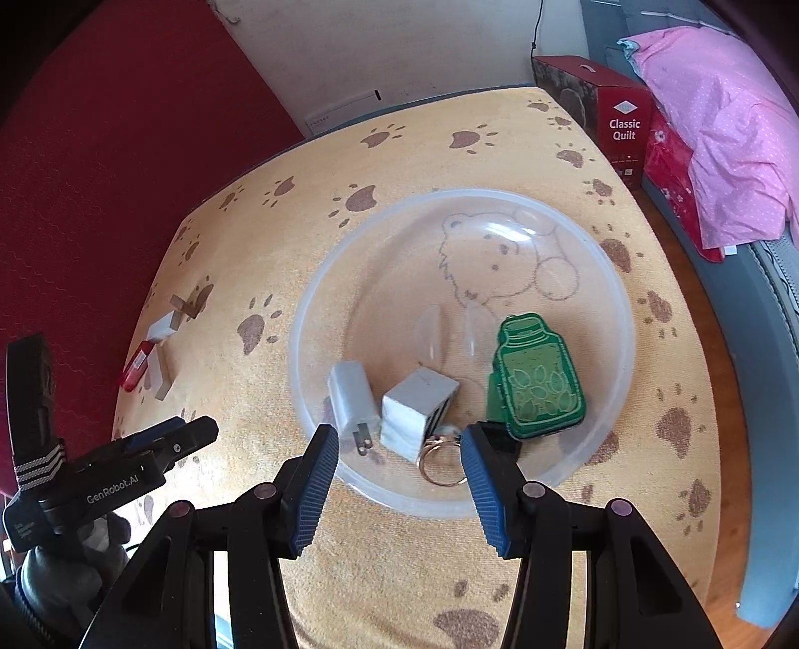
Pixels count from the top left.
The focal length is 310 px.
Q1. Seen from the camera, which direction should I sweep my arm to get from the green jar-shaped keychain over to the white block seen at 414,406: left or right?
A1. left

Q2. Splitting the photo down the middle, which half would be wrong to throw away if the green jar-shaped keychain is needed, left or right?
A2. right

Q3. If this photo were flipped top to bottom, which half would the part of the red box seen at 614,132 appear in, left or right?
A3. right

